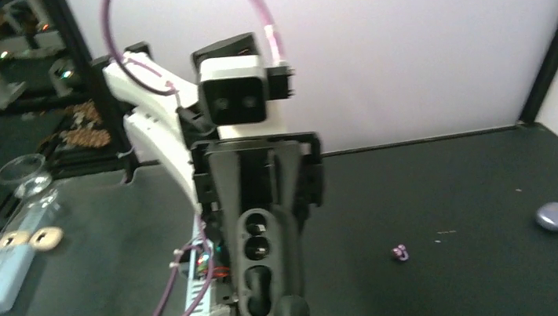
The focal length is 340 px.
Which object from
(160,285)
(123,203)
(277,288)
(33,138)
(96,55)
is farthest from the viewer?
(33,138)

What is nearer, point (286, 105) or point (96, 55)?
point (96, 55)

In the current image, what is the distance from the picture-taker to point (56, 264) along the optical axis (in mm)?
626

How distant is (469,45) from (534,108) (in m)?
0.277

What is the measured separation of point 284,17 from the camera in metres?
0.663

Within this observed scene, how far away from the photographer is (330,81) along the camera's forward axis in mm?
756

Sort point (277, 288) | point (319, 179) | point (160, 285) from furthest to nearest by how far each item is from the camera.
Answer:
point (160, 285) → point (319, 179) → point (277, 288)

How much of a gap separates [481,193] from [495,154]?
0.143m

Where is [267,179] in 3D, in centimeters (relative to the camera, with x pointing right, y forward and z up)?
(-0.9, 25.8, -1.7)

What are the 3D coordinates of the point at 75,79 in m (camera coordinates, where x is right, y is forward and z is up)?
(-0.697, 1.163, 0.269)

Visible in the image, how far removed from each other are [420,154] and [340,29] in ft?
1.103

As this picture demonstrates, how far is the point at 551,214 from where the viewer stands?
58.2 cm

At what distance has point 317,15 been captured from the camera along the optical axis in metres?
0.667

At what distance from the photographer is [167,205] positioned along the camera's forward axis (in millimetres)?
721

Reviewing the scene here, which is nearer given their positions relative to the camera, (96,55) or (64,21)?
(64,21)

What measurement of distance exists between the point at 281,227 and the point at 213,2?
22.04 inches

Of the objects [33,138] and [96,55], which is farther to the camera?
[33,138]

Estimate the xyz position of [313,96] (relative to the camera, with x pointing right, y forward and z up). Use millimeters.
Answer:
(79, 773, 141)

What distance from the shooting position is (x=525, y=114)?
86.8 cm

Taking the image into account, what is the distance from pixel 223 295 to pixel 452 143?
2.023 ft

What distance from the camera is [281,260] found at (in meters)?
0.195

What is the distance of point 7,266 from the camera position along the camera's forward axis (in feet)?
1.964

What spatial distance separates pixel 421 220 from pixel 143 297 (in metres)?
0.508
